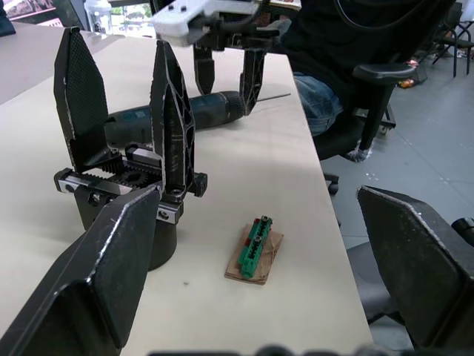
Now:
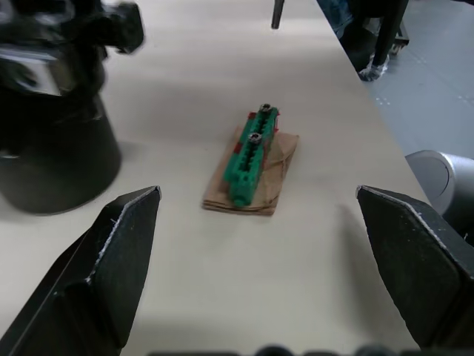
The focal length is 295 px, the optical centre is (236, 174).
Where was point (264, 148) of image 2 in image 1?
[262, 245]
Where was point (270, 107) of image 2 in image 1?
[267, 218]
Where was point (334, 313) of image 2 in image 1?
[292, 341]
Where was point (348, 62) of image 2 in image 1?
[322, 179]
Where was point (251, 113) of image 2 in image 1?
[256, 219]
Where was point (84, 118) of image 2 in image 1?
[172, 225]
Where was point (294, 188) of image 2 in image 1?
[277, 269]
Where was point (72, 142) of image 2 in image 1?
[163, 237]
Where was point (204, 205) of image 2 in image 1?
[225, 275]
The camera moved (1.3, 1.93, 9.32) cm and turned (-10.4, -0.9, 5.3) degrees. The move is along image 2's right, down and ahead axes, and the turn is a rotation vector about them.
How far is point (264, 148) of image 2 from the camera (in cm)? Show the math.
Match in image 1: (262, 245)
Lens distortion: small
With the camera's turn undone = (262, 245) rotated by (10.4, 0.9, -5.3) degrees = (270, 187)
Parallax in y = 187 − 148 = 39 px
Pixels from centre = 187 − 174 = 13 px
Depth = (focal length × move down − pixels from centre × move ahead) / parallax = (295 × 1.93 − 13 × 9.32) / 39 = (569.35 − 121.16) / 39 = 448.19 / 39 = 11.5 cm
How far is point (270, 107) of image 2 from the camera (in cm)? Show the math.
Match in image 1: (267, 218)
Lens distortion: small
With the camera's turn undone = (267, 218) rotated by (10.4, 0.9, -5.3) degrees = (273, 161)
Parallax in y = 161 − 107 = 54 px
Pixels from centre = 161 − 174 = -13 px
Depth = (focal length × move down − pixels from centre × move ahead) / parallax = (295 × 1.93 − (-13) × 9.32) / 54 = (569.35 − (-121.16)) / 54 = 690.51 / 54 = 12.8 cm
